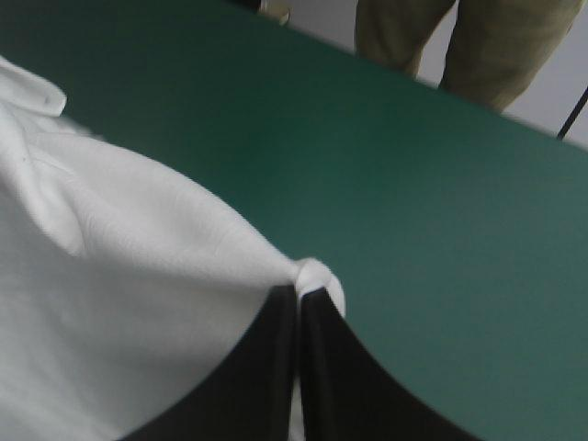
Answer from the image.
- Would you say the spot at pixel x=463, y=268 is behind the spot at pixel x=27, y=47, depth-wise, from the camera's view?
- No.
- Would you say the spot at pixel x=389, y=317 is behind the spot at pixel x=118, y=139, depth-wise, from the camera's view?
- No.
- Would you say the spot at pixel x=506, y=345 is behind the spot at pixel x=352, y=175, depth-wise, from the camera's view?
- No.
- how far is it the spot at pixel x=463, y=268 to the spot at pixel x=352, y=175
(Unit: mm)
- Approximately 141 millimeters.
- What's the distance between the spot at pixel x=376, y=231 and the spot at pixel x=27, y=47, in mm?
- Approximately 447 millimeters.
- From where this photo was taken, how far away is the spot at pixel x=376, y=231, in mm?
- Approximately 444 millimeters.
